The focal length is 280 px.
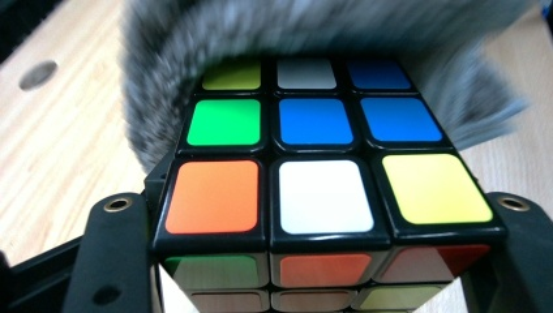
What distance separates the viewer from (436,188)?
65 mm

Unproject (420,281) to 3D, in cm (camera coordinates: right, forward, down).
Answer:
(3.7, 7.2, 3.2)

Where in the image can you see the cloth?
(261,31)

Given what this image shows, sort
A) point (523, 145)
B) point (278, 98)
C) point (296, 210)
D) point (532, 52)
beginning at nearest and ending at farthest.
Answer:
1. point (296, 210)
2. point (278, 98)
3. point (523, 145)
4. point (532, 52)

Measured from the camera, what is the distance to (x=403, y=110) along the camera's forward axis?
0.264 feet

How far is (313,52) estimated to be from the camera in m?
0.10

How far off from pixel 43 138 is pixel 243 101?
0.30m

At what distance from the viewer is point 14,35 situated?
1.59 meters

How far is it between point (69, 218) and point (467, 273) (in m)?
0.26

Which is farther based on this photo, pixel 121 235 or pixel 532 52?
pixel 532 52

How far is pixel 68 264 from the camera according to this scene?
71 mm

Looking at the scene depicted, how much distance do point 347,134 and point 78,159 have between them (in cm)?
26.5

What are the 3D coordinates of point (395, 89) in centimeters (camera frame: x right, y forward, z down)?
(3.6, 8.6, -2.1)

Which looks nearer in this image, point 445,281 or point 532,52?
point 445,281

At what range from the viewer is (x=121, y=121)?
0.27 m

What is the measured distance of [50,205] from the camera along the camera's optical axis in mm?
232

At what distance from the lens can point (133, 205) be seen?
75 millimetres

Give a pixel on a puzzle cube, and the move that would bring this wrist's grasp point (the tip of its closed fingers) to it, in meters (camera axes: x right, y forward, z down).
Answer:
[320,171], offset (0.001, -0.043, 0.002)

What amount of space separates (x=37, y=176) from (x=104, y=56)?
16.1 cm
